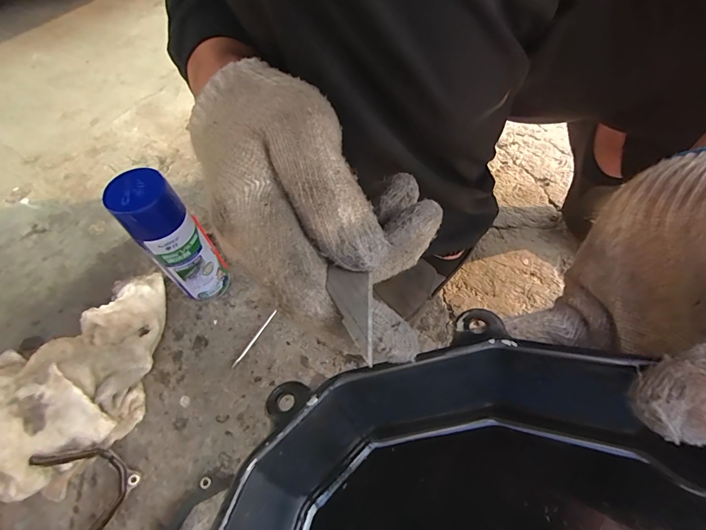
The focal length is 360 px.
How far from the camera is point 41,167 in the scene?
0.689m

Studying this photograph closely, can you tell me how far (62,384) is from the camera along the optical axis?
38.6 centimetres

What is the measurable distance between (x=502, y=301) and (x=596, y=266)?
36.8 cm

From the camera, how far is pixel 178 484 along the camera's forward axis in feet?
1.313

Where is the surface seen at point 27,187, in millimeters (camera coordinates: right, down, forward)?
(-595, -142, 659)

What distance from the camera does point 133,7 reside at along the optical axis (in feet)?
3.646

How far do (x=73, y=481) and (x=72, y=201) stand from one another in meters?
0.462

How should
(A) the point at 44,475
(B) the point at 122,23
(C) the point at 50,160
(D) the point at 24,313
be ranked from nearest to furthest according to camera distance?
(A) the point at 44,475
(D) the point at 24,313
(C) the point at 50,160
(B) the point at 122,23

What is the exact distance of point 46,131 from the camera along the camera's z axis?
0.766m

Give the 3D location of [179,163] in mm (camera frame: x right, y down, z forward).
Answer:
(-322, -189, 668)

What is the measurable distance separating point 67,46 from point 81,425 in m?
1.111

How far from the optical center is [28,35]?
1.099 m

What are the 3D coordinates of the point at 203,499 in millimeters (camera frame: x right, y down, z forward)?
(-163, 255, 392)

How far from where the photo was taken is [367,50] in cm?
17.1

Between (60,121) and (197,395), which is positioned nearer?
(197,395)

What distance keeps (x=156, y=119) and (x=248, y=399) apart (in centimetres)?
61.6

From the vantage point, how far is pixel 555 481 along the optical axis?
0.151 meters

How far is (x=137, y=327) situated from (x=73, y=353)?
0.070 metres

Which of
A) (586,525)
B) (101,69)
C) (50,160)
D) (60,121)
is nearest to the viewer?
(586,525)

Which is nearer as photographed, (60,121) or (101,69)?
(60,121)

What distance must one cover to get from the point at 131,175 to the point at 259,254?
1.028 ft

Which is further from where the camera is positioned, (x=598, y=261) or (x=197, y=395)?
(x=197, y=395)

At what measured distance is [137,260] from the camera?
1.844 feet
